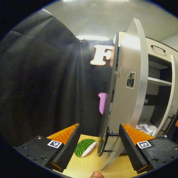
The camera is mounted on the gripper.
I'd like the distance from the camera to the shoe cabinet at column 160, row 50.
=> 27.3 cm
Estimate the distance from the camera to the spot at column 154, row 86.
=> 53.2 cm
how much behind the spot at column 156, row 132 is the spot at column 69, row 70
=> 39.8 cm
Find out if the spot at column 105, row 48 is farther than 90 cm from the camera
Return a boolean.
=> false
Could you estimate how far the spot at column 133, row 59 is from the camera?
=> 14.9 cm
Estimate the distance that separates the spot at column 100, row 109 and the white printed shoe at column 145, row 128.
=> 47.9 cm
What's the camera depth reading for the white printed shoe at column 145, row 128?
=> 41.6 cm
